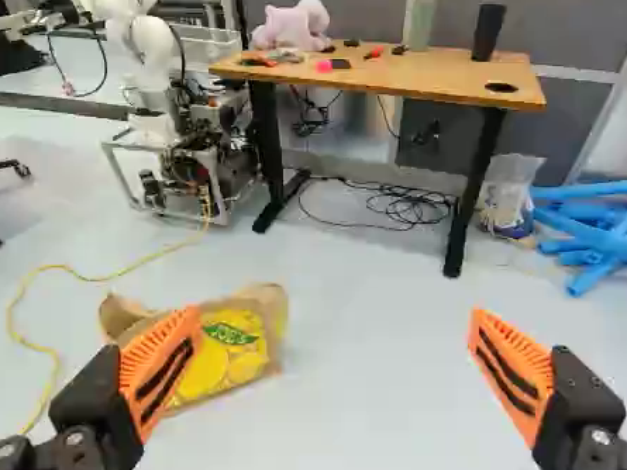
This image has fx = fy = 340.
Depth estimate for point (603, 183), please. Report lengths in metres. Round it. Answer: ~1.31 m
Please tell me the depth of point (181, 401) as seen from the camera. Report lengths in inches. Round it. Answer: ~37 in
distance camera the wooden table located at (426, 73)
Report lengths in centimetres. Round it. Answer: ~107 cm
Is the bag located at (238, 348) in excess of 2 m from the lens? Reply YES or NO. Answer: NO
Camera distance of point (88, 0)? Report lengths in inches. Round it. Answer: ~37 in
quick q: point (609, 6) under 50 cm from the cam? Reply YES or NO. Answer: NO
